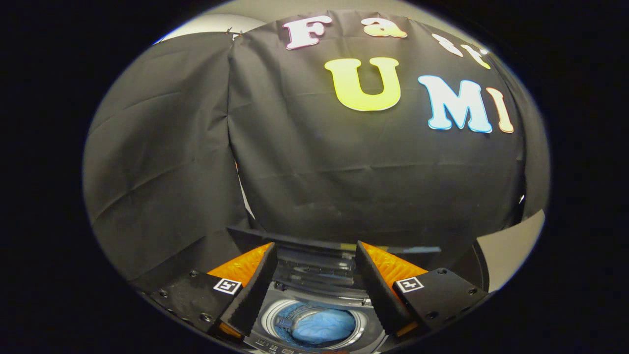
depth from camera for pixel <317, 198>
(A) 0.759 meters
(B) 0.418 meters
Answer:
(A) 0.759 meters
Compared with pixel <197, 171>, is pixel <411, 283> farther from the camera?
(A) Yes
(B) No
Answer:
(B) No
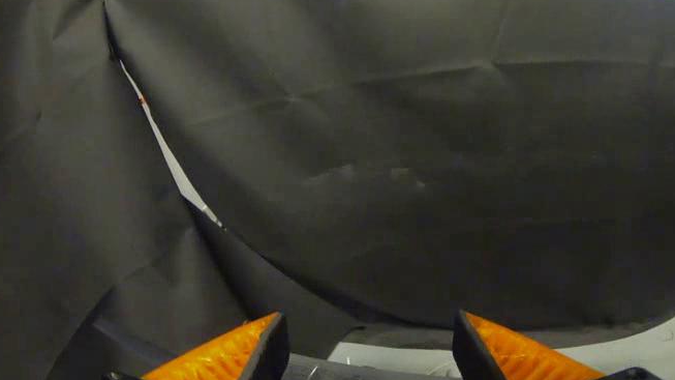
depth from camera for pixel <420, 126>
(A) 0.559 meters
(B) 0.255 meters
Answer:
(A) 0.559 meters
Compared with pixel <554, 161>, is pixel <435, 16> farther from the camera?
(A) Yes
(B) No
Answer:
(B) No
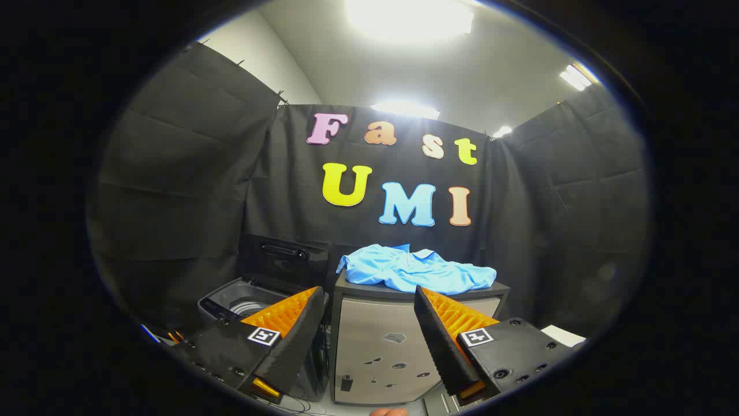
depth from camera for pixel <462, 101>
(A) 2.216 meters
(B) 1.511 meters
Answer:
(A) 2.216 meters
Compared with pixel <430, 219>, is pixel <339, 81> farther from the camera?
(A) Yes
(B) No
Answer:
(A) Yes
